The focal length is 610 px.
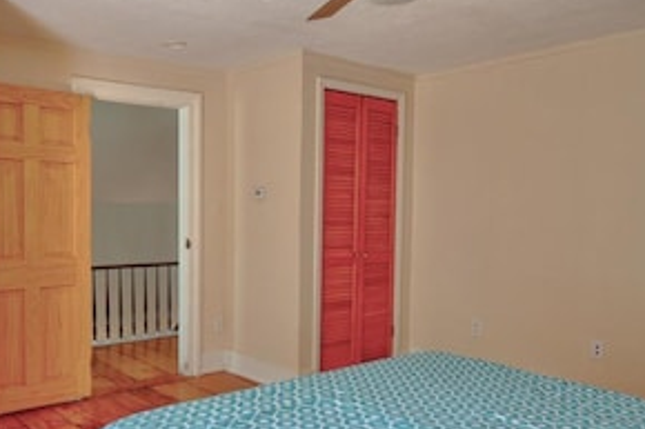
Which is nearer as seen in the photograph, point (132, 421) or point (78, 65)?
point (132, 421)

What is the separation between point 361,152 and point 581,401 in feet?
9.09

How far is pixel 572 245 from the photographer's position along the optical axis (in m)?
3.96

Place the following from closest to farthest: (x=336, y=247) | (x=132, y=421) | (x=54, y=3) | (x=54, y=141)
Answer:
(x=132, y=421)
(x=54, y=3)
(x=54, y=141)
(x=336, y=247)

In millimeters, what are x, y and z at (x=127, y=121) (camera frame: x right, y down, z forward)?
(-1849, -868, 5586)

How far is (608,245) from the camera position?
3811 millimetres

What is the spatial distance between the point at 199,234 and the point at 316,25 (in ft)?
5.71

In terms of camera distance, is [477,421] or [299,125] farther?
[299,125]

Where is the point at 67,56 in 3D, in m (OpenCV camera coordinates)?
(-1.64, -1.00, 3.79)

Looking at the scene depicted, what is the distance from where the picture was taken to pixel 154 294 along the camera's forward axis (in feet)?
18.5

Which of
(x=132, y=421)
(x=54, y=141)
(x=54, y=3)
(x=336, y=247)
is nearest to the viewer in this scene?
(x=132, y=421)

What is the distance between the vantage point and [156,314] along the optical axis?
5.66 metres

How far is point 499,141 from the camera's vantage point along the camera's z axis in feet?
14.1

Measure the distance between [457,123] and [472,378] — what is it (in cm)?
276

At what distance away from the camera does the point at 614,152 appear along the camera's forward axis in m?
3.78

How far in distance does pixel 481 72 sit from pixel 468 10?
48.8 inches

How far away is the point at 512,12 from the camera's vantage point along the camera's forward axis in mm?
3244

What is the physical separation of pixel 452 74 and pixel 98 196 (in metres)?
3.45

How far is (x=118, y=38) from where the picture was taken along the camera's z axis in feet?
11.8

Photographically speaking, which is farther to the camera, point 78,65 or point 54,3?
point 78,65

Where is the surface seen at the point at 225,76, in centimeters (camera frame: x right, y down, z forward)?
(-75, -102, 454)

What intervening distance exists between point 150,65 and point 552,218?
112 inches

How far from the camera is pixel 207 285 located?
14.5 ft
